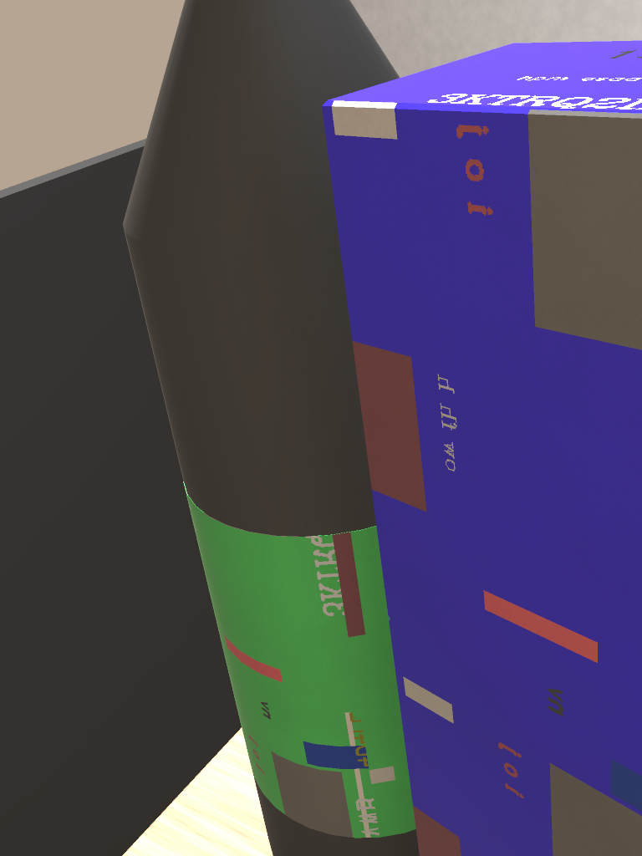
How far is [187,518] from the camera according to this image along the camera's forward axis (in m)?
0.842

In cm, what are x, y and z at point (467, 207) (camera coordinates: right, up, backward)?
(2.4, 3.6, -15.6)

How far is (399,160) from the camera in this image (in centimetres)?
16.2

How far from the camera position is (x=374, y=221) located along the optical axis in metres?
0.173

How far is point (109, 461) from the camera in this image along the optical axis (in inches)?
29.68

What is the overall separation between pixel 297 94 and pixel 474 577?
111 millimetres

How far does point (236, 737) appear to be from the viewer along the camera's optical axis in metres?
0.400

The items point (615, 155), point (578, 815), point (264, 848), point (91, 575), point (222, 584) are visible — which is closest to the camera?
point (615, 155)

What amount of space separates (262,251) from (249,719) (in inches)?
6.28

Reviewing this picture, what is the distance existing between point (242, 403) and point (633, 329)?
4.40 inches

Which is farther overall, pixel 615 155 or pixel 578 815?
pixel 578 815

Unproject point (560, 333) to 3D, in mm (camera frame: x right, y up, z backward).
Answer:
(38, 15, -153)

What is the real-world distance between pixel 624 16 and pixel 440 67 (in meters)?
3.981

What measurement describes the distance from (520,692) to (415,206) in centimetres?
10.3

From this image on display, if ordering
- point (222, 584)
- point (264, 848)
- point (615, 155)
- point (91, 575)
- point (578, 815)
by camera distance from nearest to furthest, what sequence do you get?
point (615, 155) → point (578, 815) → point (222, 584) → point (264, 848) → point (91, 575)

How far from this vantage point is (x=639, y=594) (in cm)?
16.4

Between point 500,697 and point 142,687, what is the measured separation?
67.6 centimetres

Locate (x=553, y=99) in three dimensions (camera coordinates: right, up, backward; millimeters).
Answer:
(35, 49, -144)

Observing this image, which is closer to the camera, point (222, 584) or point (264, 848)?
point (222, 584)

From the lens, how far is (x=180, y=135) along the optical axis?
0.220 metres

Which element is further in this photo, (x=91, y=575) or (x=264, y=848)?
(x=91, y=575)

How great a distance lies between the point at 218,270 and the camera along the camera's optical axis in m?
0.217

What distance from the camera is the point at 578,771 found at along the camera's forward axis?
7.74 inches
